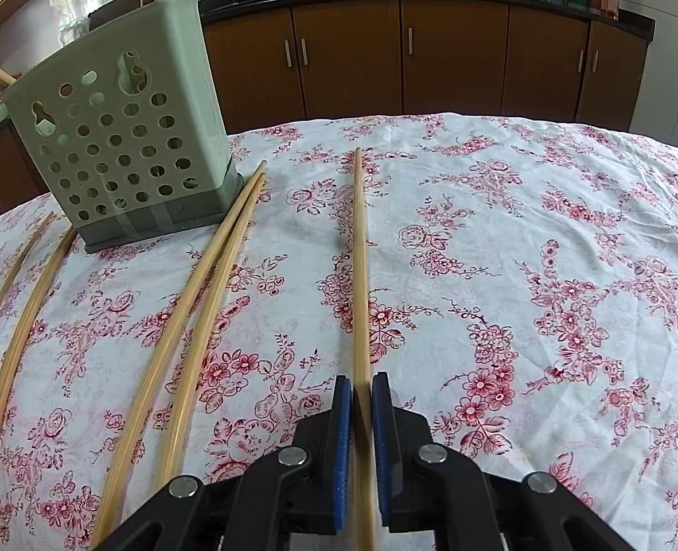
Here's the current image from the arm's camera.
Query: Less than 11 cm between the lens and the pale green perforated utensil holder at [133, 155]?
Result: no
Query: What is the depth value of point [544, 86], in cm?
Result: roughly 109.9 cm
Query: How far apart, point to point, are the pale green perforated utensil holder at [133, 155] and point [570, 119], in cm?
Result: roughly 162.1 cm
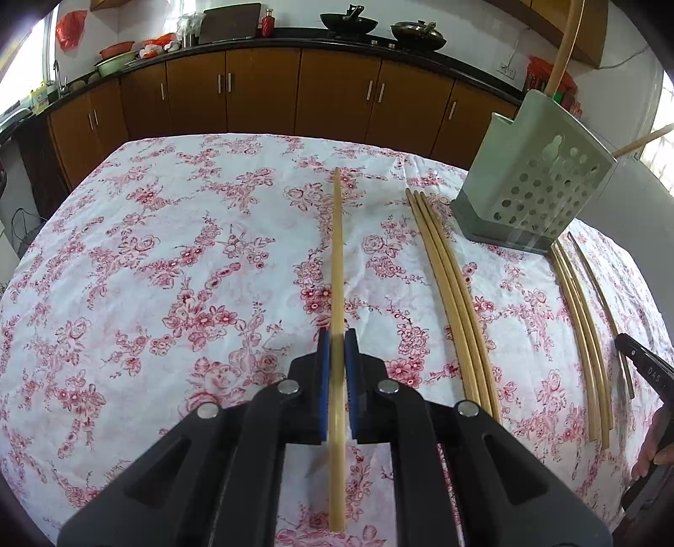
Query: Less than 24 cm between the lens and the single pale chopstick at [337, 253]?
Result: yes
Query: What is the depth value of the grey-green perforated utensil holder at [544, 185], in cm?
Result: roughly 14.8 cm
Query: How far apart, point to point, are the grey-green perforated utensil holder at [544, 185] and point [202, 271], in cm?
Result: roughly 25.6 cm
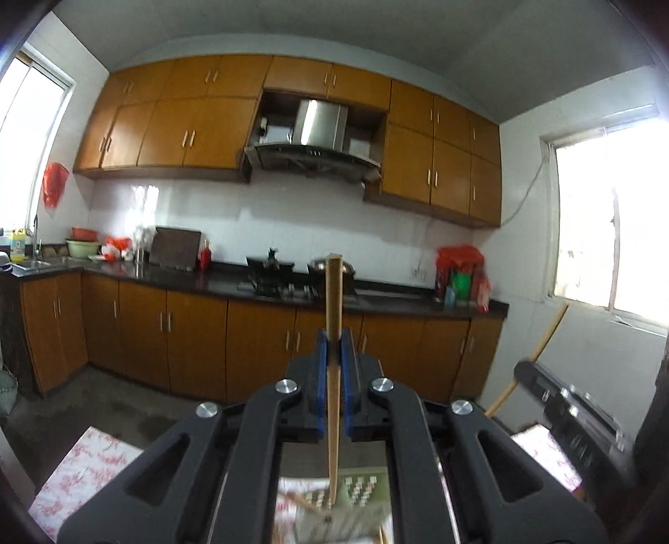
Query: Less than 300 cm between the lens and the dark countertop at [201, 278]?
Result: yes
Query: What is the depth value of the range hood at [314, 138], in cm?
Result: roughly 147.7 cm
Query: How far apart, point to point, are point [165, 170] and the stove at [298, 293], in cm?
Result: roughly 125.2 cm
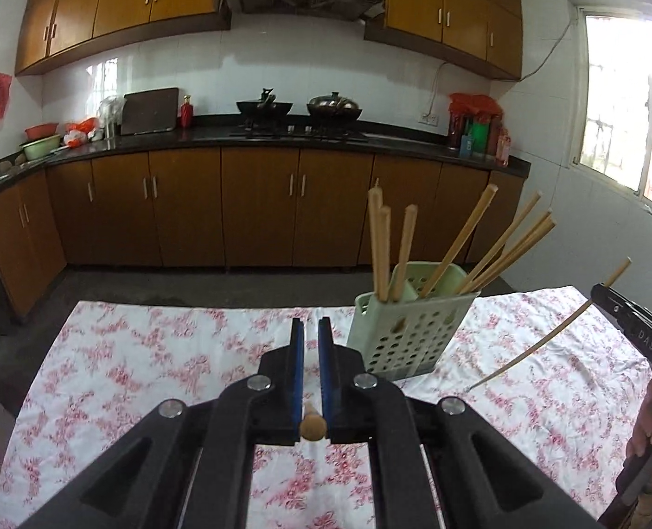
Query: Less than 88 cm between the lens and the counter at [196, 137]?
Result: no
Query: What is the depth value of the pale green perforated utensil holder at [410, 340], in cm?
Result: roughly 29.3 cm
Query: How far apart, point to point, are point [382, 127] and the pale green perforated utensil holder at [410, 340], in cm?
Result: roughly 178.9 cm
